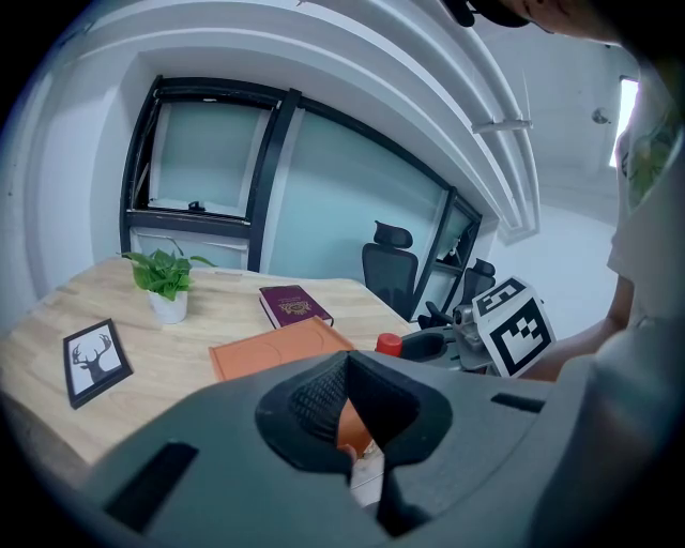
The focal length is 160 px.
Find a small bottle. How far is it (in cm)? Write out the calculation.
Location: (389, 343)
Endpoints: (376, 341), (402, 346)
Span in the image = √((402 - 376)² + (346 - 341)²) = 26 px
True span ≈ 3.1 cm
Depth = focal length · true span / span in the image = 160 · 3.1 / 26 = 19.1 cm
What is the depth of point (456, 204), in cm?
161.1
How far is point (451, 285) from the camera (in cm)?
226.3
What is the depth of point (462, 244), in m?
2.079
